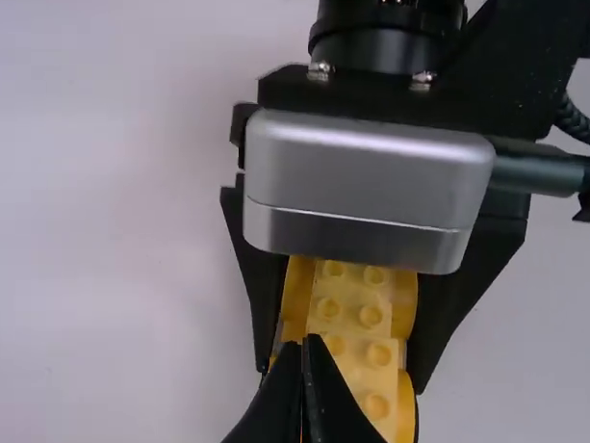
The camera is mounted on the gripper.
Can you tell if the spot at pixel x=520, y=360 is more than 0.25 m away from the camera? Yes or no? No
